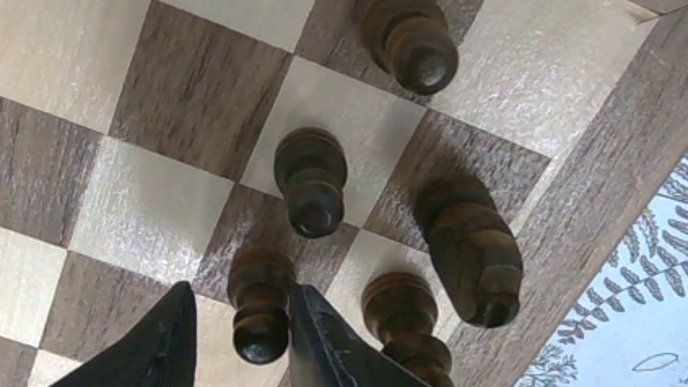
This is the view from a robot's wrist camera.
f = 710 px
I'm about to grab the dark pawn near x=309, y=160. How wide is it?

1.3 cm

